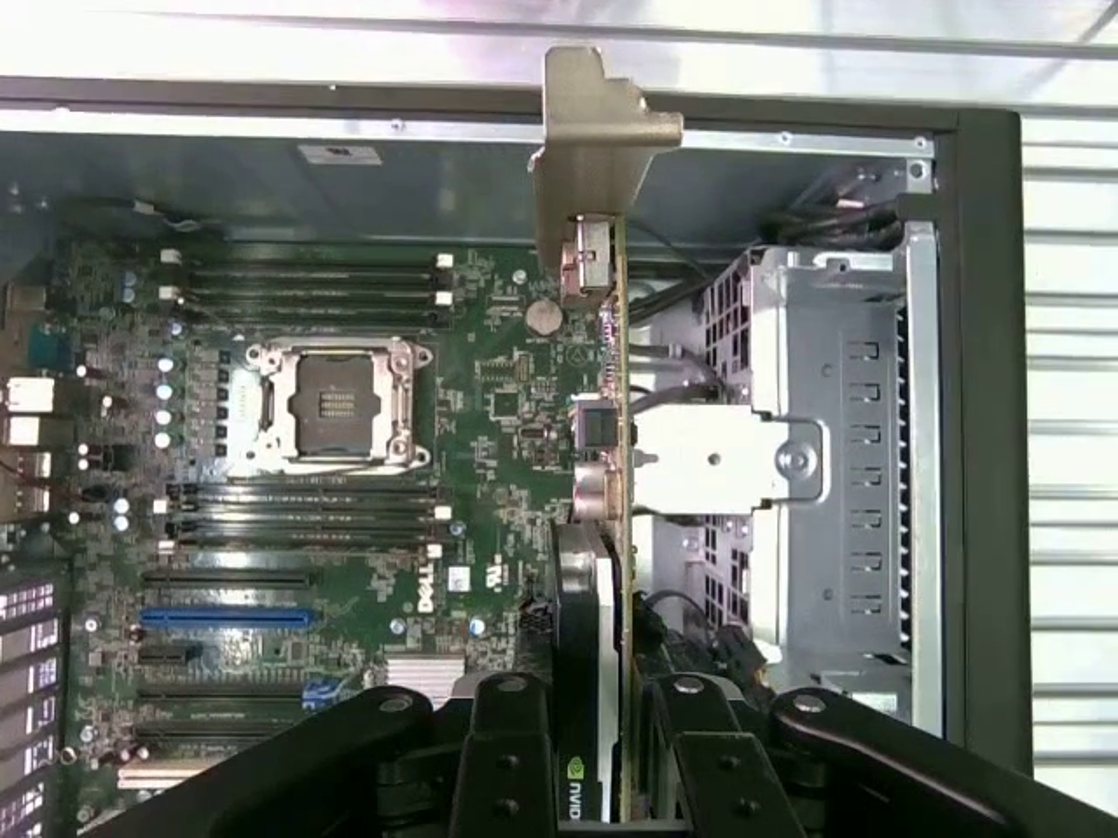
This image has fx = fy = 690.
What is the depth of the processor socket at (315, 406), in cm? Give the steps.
Actual span ≈ 8.2 cm
Opposite edges: (261, 406), (411, 406)
Span in pixels = 411 - 261 = 150 px
Depth = focal length · actual span / span in pixels = 690 · 8.2 / 150 = 37.7 cm
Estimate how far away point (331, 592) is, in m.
0.374
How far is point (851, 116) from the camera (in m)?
0.244
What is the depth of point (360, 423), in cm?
37.7
